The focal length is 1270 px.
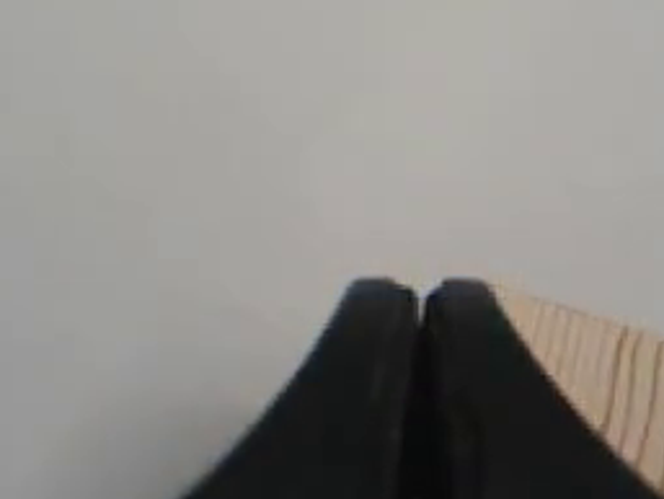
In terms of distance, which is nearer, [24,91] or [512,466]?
[512,466]

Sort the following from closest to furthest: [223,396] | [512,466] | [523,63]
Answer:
[512,466], [223,396], [523,63]

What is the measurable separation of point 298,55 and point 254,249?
5.6 cm

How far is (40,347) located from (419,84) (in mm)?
113

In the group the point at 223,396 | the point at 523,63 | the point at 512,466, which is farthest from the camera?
the point at 523,63

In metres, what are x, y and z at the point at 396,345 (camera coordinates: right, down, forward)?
(0.005, 0.008, 0.103)

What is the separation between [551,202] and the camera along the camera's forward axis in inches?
12.31

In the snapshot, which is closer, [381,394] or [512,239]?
[381,394]

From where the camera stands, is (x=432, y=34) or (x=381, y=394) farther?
(x=432, y=34)

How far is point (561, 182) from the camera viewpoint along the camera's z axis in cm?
31.5

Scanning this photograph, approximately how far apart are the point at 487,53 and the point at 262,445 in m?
0.256

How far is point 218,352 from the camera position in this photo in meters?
0.298

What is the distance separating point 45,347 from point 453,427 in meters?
0.221

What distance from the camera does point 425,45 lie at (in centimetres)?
33.3

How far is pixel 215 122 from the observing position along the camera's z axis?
0.323 meters

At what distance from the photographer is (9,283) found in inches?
12.03

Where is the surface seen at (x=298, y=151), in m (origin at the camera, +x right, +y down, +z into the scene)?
(-0.008, -0.025, 0.320)

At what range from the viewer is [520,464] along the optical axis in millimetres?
84

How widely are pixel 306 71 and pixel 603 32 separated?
81 mm

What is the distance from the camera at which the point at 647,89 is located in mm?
326

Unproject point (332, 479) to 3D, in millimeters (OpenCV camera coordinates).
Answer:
(0, 14, 82)

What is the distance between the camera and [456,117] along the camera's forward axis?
323 mm
